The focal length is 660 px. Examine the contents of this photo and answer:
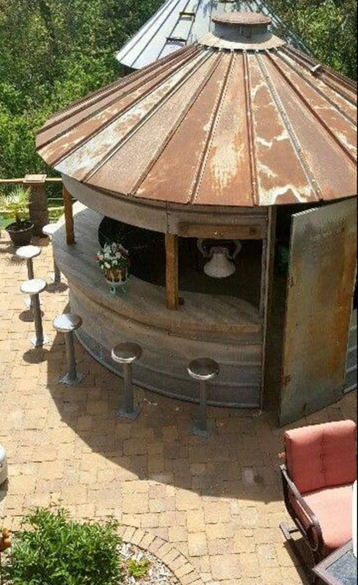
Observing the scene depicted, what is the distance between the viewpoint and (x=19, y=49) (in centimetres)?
2675

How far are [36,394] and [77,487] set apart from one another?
208 centimetres

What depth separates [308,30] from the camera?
18.8 meters

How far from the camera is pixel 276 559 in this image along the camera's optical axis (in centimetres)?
789

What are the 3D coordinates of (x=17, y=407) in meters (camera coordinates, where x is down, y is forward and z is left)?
(1.77, 10.21, 2.49)

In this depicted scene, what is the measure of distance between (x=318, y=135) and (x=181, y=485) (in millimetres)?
5081

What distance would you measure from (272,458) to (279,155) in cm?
414

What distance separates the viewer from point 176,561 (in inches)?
310

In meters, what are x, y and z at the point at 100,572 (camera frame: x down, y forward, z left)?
(3.05, 7.23, 0.85)

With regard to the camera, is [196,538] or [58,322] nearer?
[196,538]

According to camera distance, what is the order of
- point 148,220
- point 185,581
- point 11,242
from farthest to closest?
point 11,242 → point 148,220 → point 185,581

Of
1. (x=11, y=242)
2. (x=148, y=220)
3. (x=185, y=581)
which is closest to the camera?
(x=185, y=581)

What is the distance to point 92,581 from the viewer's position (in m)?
7.16

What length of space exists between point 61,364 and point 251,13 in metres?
6.48

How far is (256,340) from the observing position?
31.5 feet

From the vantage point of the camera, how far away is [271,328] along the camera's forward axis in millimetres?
10391

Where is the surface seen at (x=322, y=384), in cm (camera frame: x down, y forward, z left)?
(135, 977, -211)

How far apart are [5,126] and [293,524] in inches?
587

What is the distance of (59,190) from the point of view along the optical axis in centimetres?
1992

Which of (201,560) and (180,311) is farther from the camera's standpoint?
(180,311)

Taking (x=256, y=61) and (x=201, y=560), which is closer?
(x=201, y=560)

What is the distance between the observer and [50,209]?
55.0 feet

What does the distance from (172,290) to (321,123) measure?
314 cm
